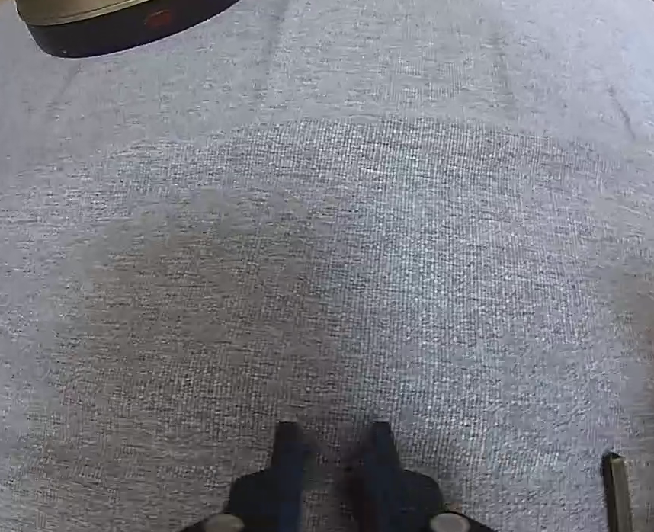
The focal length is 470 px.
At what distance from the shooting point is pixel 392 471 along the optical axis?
0.316 feet

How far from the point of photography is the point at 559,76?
21.1 centimetres

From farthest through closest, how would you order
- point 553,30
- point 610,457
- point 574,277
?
point 553,30 > point 574,277 > point 610,457

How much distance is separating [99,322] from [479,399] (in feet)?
0.408

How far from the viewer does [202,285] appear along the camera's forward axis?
14.9 cm

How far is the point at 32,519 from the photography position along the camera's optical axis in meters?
0.109

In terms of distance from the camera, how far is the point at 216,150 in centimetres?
17.9

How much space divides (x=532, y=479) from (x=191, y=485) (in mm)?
99

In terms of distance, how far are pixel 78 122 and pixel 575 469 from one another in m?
0.245

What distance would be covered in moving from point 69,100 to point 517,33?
0.243 meters

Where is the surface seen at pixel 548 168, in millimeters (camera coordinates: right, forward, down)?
(91, 176, -42)

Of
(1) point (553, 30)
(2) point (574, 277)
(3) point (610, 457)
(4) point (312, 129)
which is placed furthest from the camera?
(1) point (553, 30)

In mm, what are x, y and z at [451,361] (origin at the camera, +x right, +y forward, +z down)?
(38, 136, 28)

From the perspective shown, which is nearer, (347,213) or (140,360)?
(140,360)

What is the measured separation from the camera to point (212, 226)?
0.160 metres

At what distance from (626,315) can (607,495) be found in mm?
65

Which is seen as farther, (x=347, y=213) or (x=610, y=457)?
(x=347, y=213)

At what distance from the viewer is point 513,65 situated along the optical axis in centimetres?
21.2

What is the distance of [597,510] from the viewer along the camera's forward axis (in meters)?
0.111

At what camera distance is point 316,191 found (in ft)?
0.550

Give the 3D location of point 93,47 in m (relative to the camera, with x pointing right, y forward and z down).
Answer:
(-0.132, 0.223, -0.128)

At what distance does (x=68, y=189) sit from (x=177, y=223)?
2.26 inches

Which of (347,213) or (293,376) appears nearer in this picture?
(293,376)
